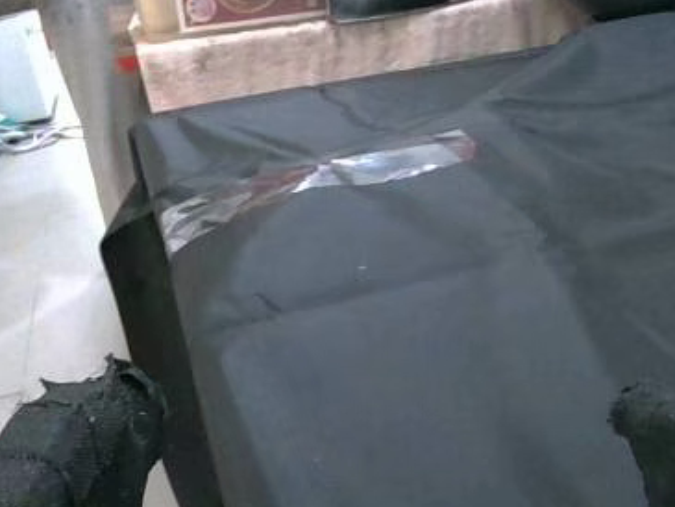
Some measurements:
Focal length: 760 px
Q1. how far is the spot at (45, 409) from the spot at (230, 457) in real life
(Unit: cm)
A1. About 13.6 centimeters

Q2. Is the spot at (328, 158) less than 20 centimeters out from the lens? Return a boolean.
A2. False

Q3. If I'm looking through this camera, how far away is the spot at (552, 446)? (Unit: cm)
A3. About 19.8 centimeters

Q4. What's the length of the vector from the spot at (552, 446) to the spot at (625, 306)? (Unit: cm)
A4. About 7.9 centimeters

Q5. what depth is the spot at (625, 306) at
(Unit: cm)
A5. About 25.7 centimeters

